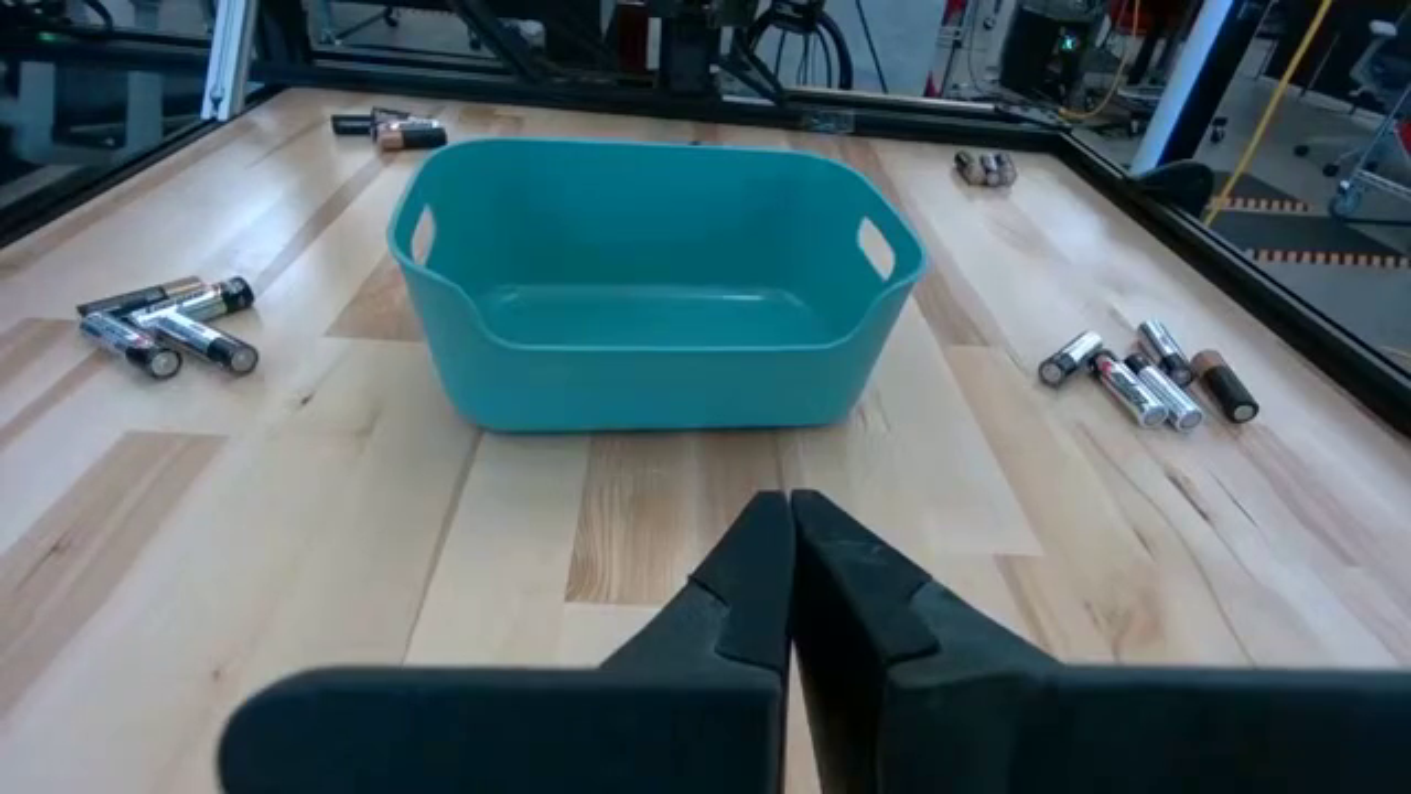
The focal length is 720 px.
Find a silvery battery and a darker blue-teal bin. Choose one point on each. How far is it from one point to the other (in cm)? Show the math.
Silvery battery: at (1129, 389), depth ≈ 35.0 cm
Darker blue-teal bin: at (653, 294), depth ≈ 39.2 cm
Gap in the image plane ≈ 24.3 cm
Depth gap = 39.2 - 35.0 = 4.2 cm
Distance = √(gap in the image plane² + depth gap²) = √(24.3² + 4.2²) = 24.7 cm
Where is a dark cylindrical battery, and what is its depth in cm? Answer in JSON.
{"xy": [1218, 376], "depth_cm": 36.5}
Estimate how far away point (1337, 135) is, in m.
3.37
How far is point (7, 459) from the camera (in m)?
0.26
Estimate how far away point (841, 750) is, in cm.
7.5
